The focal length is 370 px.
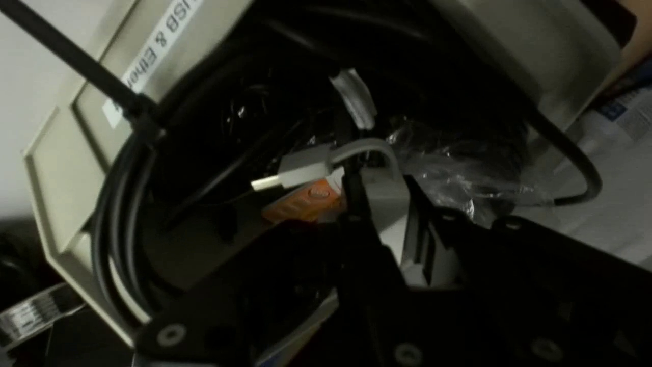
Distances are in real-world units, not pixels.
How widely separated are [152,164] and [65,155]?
0.213 feet

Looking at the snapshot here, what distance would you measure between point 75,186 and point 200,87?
0.269 feet

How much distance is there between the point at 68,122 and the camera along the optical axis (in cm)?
17.1

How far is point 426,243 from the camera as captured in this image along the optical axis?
0.133 meters

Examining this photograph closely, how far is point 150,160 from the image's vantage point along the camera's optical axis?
0.447 feet

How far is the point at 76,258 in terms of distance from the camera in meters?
0.173

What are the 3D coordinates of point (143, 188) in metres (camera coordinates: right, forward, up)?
(-0.068, 0.139, -0.001)

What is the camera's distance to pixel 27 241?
28.3 centimetres

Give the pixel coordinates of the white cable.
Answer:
(387, 190)

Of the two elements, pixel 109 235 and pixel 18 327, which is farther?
pixel 18 327

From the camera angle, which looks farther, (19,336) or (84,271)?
(19,336)

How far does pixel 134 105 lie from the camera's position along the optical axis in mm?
129

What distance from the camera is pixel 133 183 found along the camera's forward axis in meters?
0.137

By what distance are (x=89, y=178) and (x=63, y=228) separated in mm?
31

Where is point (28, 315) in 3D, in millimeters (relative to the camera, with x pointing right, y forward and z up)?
(-204, 256, -89)

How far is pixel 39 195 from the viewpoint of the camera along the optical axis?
179 millimetres
